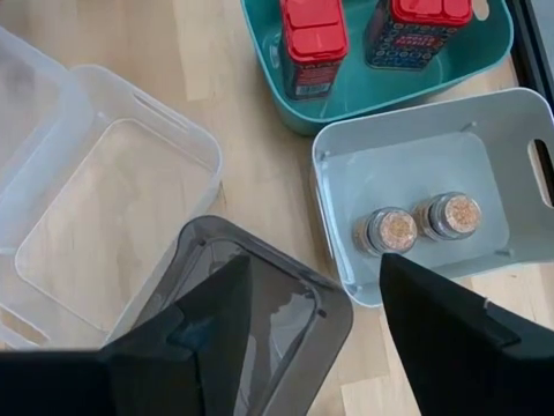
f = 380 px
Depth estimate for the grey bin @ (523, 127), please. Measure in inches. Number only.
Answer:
12.4
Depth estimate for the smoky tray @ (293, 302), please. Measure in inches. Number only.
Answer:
13.4
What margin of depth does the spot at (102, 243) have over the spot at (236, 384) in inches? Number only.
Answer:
10.0
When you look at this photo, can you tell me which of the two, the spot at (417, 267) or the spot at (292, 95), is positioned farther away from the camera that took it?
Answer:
spot at (292, 95)
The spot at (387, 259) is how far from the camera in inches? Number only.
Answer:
4.0
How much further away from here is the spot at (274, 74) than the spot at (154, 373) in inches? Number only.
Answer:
12.5
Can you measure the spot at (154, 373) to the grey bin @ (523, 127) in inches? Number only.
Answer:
14.3
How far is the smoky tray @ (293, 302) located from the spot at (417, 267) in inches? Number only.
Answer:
10.2
